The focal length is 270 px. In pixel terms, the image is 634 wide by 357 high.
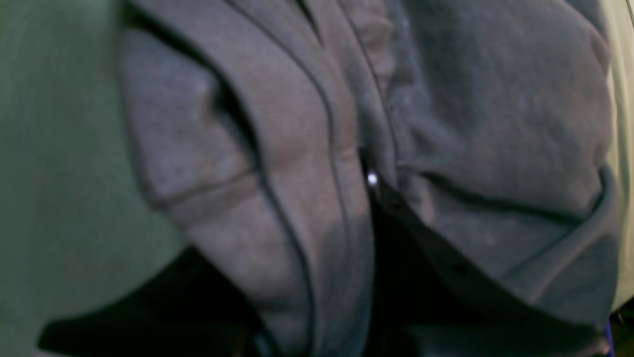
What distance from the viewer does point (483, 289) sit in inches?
2.19
